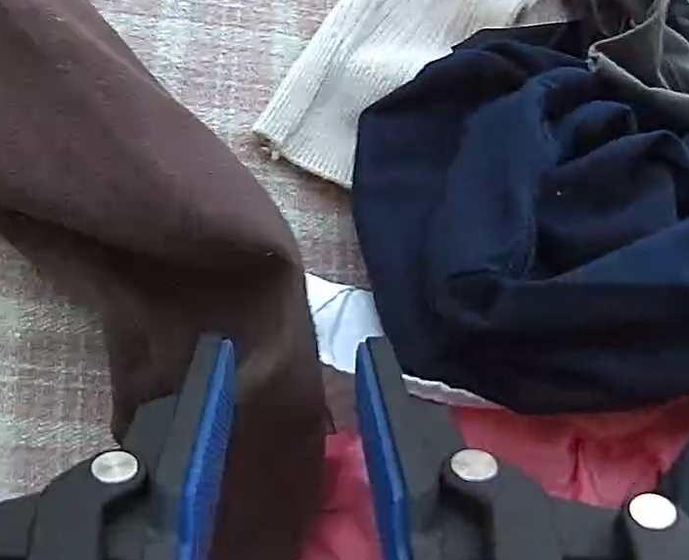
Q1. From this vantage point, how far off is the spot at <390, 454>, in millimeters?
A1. 87mm

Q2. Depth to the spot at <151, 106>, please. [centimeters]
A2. 17.1cm

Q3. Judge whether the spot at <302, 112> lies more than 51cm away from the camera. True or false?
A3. false

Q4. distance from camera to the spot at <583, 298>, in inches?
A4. 6.6in

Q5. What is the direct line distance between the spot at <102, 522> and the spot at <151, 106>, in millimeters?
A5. 136mm

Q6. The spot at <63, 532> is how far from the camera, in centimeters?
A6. 6.3cm

